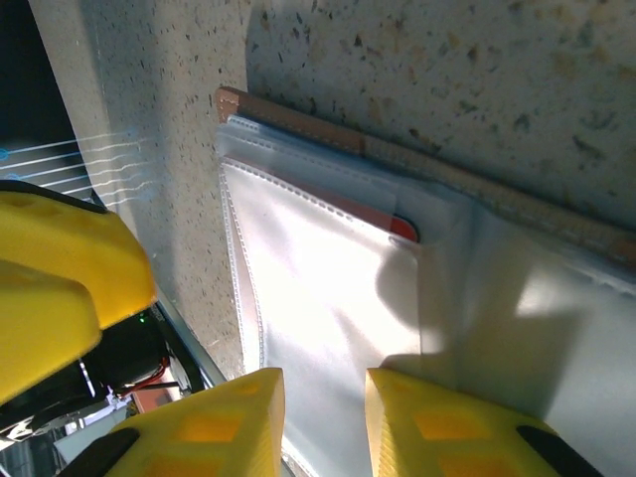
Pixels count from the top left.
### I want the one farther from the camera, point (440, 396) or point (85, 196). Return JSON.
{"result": "point (85, 196)"}

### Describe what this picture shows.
Yellow gripper fingers reach toward a clear, stitched plastic holder with a reddish card tucked in it, lying on a speckled surface in patchy sunlight.

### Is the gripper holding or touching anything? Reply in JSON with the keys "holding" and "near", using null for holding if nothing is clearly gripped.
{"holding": null, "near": "clear plastic holder"}

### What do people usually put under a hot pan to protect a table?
A trivet

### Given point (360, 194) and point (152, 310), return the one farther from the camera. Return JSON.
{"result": "point (152, 310)"}

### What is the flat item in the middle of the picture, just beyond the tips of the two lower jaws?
A clear plastic sleeve with stitched edges

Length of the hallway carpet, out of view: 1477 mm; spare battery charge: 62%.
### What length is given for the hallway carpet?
1477 mm

